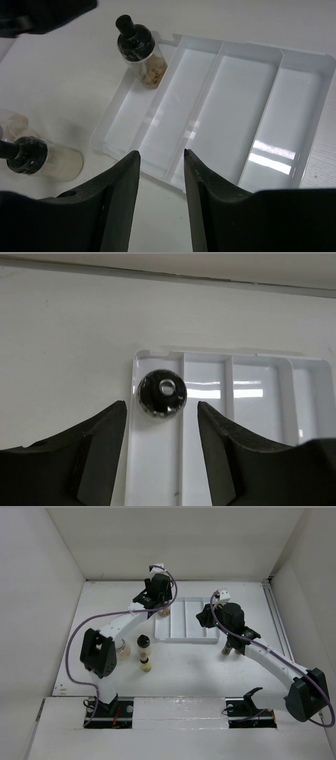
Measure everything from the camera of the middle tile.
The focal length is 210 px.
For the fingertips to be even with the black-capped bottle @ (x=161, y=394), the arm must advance 4.9 centimetres.
